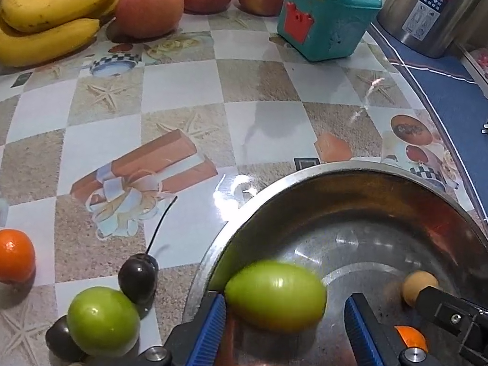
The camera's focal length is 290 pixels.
> Taking max over x of the image's centre point and the teal box at pixel (327, 17), which would be picked, the object or the centre?
the object
> Suppose a robot drags the small tan fruit at pixel (419, 285) a little to the left. Relative to the image, is that toward the centre or away from the centre?
toward the centre
